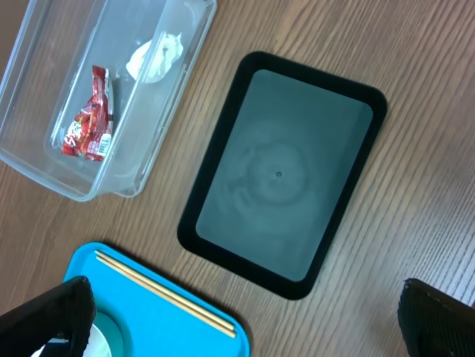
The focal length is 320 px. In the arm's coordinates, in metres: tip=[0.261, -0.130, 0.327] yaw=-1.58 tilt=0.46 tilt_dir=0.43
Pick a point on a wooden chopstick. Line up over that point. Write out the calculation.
Wooden chopstick: pixel (171, 297)
Spot straight below the gripper: (299, 200)
Offset right in the picture ≈ -0.181 m
Offset up in the picture ≈ -0.143 m
Picture right, in the arm's axes = (cos(yaw), sin(yaw)) = (cos(-1.58), sin(-1.58)) = (-0.009, -1.000)
Picture up, in the arm's axes = (-sin(yaw), cos(yaw)) = (1.000, -0.009)
Move = offset right × picture right + offset up × picture up = -0.181 × (-0.009, -1.000) + (-0.143) × (1.000, -0.009) = (-0.141, 0.182) m
Goal = tip + move = (0.261, -0.130) + (-0.141, 0.182) = (0.120, 0.052) m
Distance to move = √((-0.141)² + 0.182²) = 0.230 m
Already lined up (within 0.02 m)? 0.230 ≥ 0.02, so no
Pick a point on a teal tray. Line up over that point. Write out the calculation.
Teal tray: pixel (162, 331)
Spot straight below the gripper: (299, 200)
Offset right in the picture ≈ -0.198 m
Offset up in the picture ≈ -0.198 m
Picture right, in the arm's axes = (cos(yaw), sin(yaw)) = (cos(-1.58), sin(-1.58)) = (-0.009, -1.000)
Picture up, in the arm's axes = (-sin(yaw), cos(yaw)) = (1.000, -0.009)
Move = offset right × picture right + offset up × picture up = -0.198 × (-0.009, -1.000) + (-0.198) × (1.000, -0.009) = (-0.196, 0.200) m
Goal = tip + move = (0.261, -0.130) + (-0.196, 0.200) = (0.065, 0.070) m
Distance to move = √((-0.196)² + 0.200²) = 0.280 m
Already lined up (within 0.02 m)? 0.280 ≥ 0.02, so no
